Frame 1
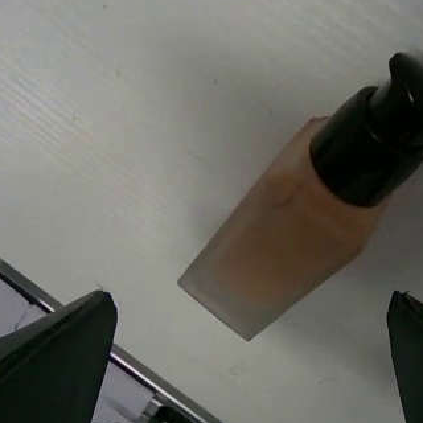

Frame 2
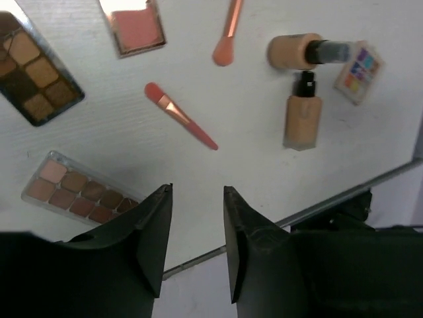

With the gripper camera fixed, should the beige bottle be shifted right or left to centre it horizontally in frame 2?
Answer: Left
